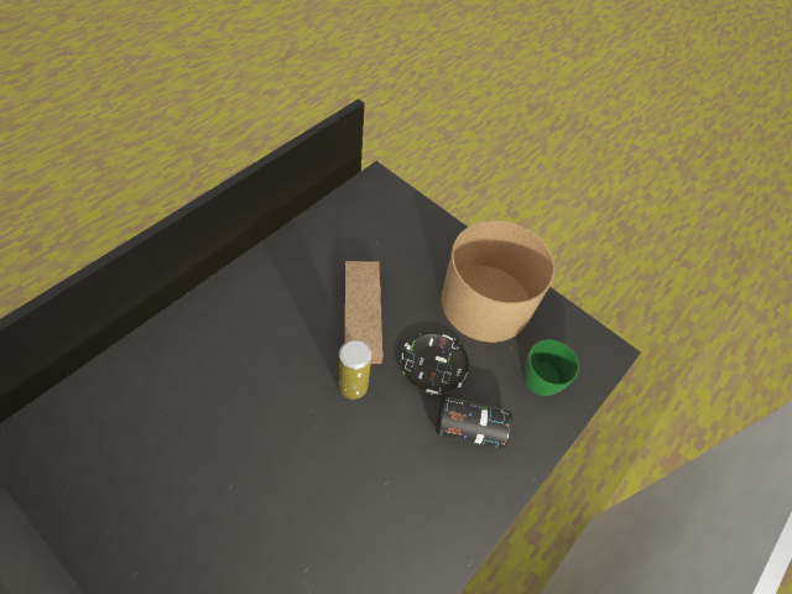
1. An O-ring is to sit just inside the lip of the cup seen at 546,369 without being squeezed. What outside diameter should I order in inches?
3
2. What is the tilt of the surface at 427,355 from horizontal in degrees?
0
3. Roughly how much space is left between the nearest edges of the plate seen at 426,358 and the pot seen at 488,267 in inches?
1
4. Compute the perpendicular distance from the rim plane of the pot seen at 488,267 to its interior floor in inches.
6
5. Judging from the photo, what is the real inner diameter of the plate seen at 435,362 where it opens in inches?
5
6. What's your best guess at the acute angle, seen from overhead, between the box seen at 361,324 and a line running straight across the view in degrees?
87
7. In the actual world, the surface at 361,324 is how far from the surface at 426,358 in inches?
5
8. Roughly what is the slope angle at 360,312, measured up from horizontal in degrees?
0
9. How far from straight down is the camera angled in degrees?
33
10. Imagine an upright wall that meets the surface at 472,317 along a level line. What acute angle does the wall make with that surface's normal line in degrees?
89
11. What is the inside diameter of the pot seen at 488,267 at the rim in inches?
7
